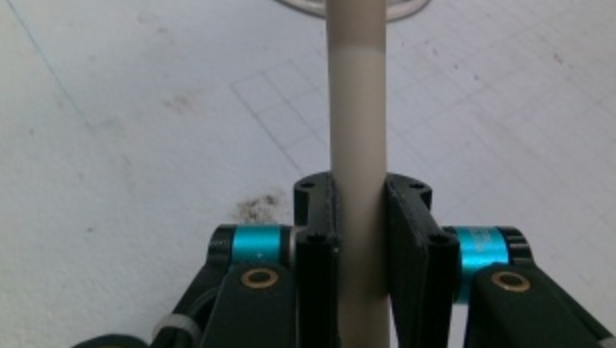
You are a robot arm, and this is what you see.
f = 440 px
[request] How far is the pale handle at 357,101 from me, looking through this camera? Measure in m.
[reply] about 0.098m
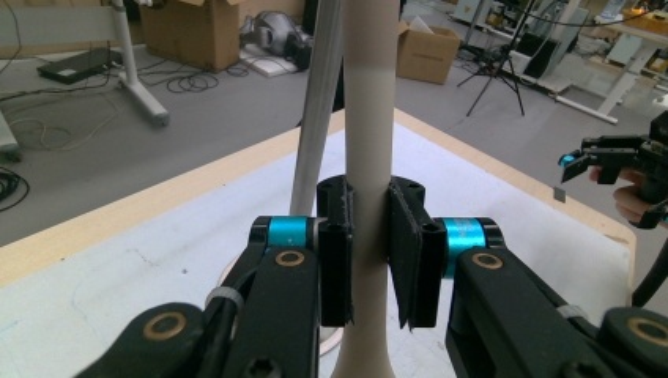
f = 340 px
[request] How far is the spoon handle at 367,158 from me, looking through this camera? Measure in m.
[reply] about 0.098m
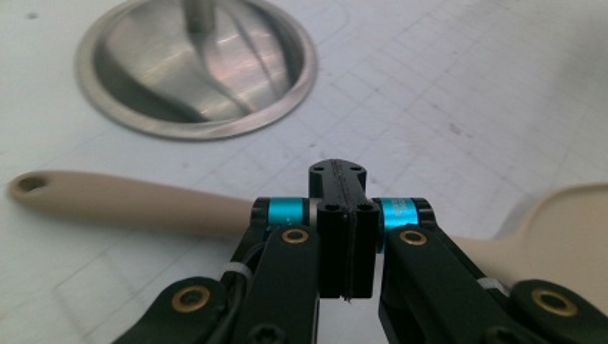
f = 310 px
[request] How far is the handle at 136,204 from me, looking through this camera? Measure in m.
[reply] about 0.131m
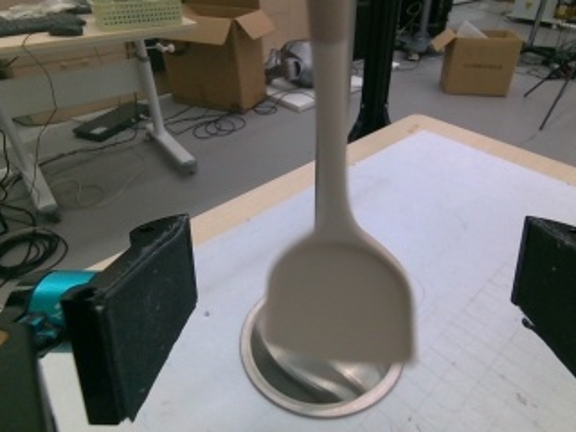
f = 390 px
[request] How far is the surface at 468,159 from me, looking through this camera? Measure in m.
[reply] about 0.613m
